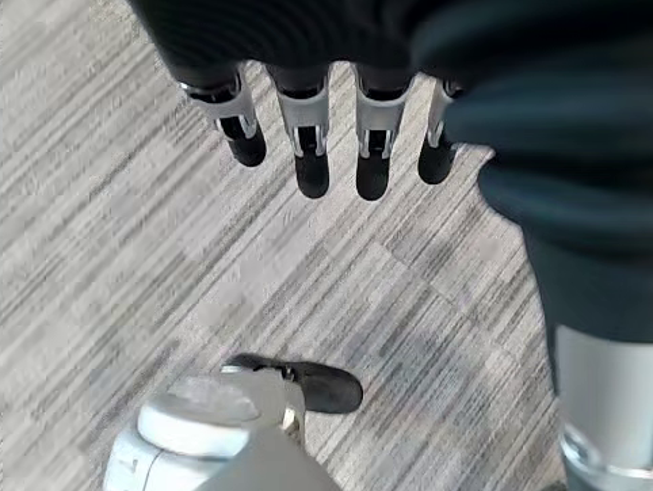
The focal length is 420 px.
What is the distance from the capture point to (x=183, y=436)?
221 millimetres

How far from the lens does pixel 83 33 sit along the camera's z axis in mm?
649

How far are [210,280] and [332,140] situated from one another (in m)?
0.250

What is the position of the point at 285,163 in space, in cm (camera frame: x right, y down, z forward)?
(-5.5, -11.0, 58.7)

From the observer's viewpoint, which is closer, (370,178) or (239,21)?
(239,21)

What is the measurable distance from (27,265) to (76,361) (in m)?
0.148

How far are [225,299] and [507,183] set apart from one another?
0.527m

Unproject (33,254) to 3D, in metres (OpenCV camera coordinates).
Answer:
(-0.393, 0.014, 0.596)

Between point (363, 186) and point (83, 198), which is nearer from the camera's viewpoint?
point (363, 186)

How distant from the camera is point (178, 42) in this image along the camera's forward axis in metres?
0.089

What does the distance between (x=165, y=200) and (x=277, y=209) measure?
0.151 metres

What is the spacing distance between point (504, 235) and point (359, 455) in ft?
1.146

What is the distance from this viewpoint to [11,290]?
23.17 inches

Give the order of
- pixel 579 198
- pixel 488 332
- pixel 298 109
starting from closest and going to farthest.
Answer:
pixel 579 198 < pixel 298 109 < pixel 488 332

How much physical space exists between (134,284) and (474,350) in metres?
0.460

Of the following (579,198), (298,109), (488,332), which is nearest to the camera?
(579,198)

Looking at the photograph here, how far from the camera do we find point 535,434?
50.8 cm

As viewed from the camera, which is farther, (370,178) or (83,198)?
(83,198)

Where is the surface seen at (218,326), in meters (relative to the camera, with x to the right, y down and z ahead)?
(-0.141, 0.107, 0.554)

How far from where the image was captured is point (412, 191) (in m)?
0.570

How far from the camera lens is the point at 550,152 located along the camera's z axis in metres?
0.056

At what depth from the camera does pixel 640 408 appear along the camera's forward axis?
12.9cm

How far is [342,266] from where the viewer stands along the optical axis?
55.8cm
